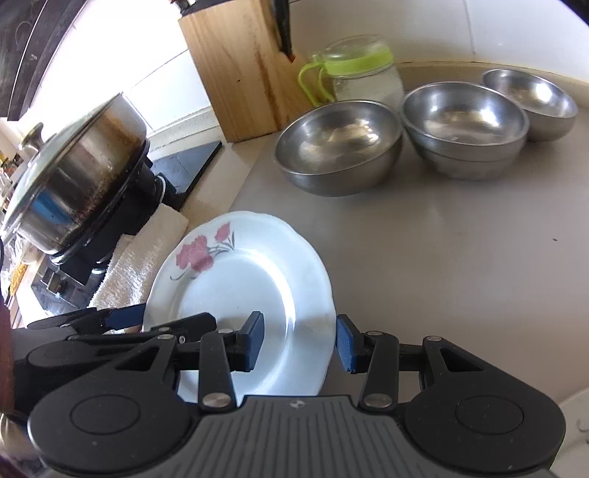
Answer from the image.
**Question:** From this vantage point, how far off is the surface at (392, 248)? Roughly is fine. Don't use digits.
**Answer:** Eight inches

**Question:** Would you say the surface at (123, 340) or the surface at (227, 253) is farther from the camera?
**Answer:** The surface at (227, 253)

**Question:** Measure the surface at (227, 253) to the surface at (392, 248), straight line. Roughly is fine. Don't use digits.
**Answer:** Five inches

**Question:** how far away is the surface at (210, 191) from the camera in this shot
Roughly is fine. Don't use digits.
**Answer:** Fourteen inches

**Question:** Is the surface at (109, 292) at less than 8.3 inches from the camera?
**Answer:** Nope

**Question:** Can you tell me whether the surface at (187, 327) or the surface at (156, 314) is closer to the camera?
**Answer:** The surface at (187, 327)

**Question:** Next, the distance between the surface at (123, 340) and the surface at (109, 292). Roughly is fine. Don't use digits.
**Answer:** Eight inches

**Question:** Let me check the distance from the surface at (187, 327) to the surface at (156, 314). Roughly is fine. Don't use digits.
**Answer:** Two inches

